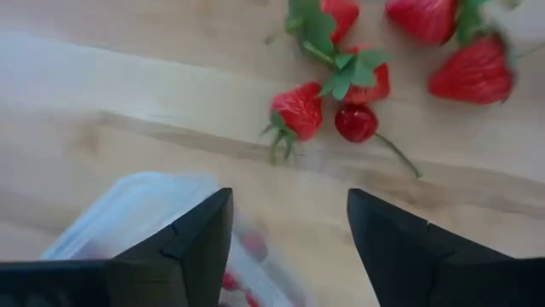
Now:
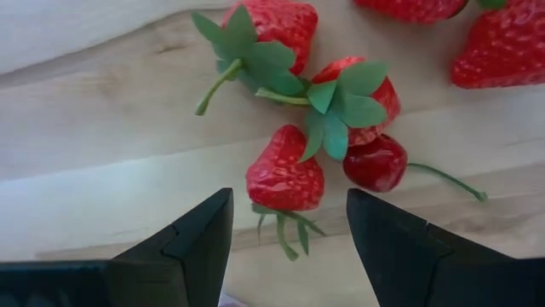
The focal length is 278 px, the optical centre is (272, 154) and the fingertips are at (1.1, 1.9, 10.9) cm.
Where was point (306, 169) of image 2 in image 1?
[313, 110]
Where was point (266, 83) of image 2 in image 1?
[313, 41]
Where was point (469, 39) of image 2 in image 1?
[445, 64]
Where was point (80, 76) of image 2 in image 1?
out of view
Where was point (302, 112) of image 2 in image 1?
[326, 72]
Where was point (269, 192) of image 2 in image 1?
[287, 110]
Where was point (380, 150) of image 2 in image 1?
[362, 112]
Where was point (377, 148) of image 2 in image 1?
[361, 110]
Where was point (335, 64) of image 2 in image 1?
[359, 44]
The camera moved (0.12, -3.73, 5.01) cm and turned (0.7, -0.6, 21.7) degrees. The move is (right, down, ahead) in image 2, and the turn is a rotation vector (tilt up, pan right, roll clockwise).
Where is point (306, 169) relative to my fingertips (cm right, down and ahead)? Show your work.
In image 1: (313, 110)
Lens distortion: small
Corrected for the turn = (313, 110) rotated by (-0.7, 0.6, -21.7) degrees = (297, 101)
Shift in y = 101 - 169 = -68 px
Pixels from centre = 101 - 154 = -53 px
Depth = (focal length × move down - pixels from centre × move ahead) / shift = (278 × (-3.73) - (-53) × 5.01) / (-68) = (-1036.94 - (-265.53)) / (-68) = -771.41 / (-68) = 11.3 cm
Right of the camera = (x - centre x) × depth / focal length = (306 - 272) × 11.3 / 278 = 1.4 cm
Down from the camera = (y - centre y) × depth / focal length = (169 - 154) × 11.3 / 278 = 0.6 cm
Offset = (right, down, depth) - fingertips = (1.4, 0.6, 11.3) - (1.1, 1.9, 10.9) = (0.3, -1.3, 0.4) cm
Between the fingers? maybe
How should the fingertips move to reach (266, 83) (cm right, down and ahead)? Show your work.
In image 1: (313, 41)
Lens distortion: small
Corrected for the turn = (313, 41) rotated by (-0.7, 0.6, -21.7) degrees = (272, 37)
Shift in y = 37 - 83 = -46 px
Pixels from centre = 37 - 154 = -117 px
Depth = (focal length × move down - pixels from centre × move ahead) / shift = (278 × (-3.73) - (-117) × 5.01) / (-46) = (-1036.94 - (-586.17)) / (-46) = -450.77 / (-46) = 9.8 cm
Right of the camera = (x - centre x) × depth / focal length = (266 - 272) × 9.8 / 278 = -0.2 cm
Down from the camera = (y - centre y) × depth / focal length = (83 - 154) × 9.8 / 278 = -2.5 cm
Offset = (right, down, depth) - fingertips = (-0.2, -2.5, 9.8) - (1.1, 1.9, 10.9) = (-1.3, -4.4, -1.1) cm
Between the fingers? no
